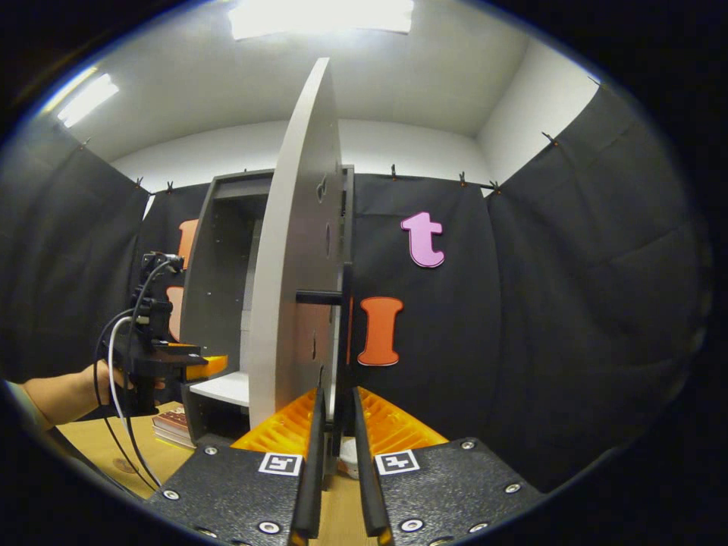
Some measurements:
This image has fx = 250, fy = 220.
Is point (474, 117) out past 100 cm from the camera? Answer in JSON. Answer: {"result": true}
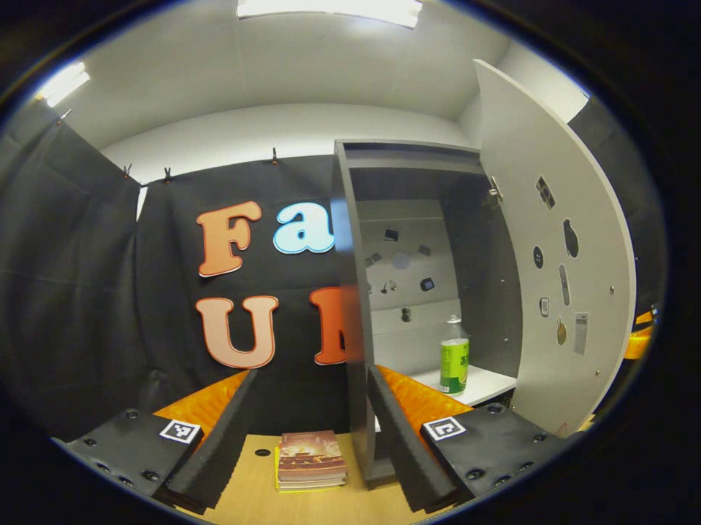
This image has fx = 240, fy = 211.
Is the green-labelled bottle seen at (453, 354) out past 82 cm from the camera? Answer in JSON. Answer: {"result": false}
